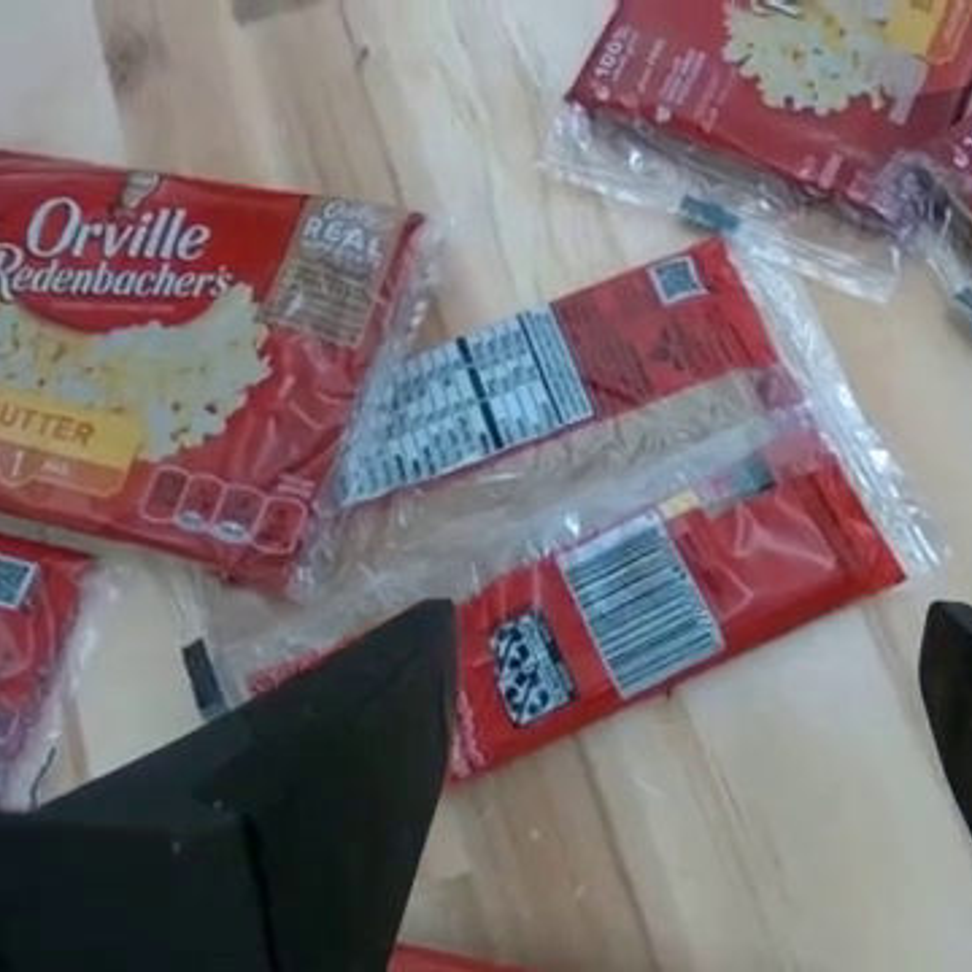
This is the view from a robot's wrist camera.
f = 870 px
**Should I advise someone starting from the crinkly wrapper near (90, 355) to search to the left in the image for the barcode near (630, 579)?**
No.

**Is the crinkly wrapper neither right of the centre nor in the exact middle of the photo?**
Yes.

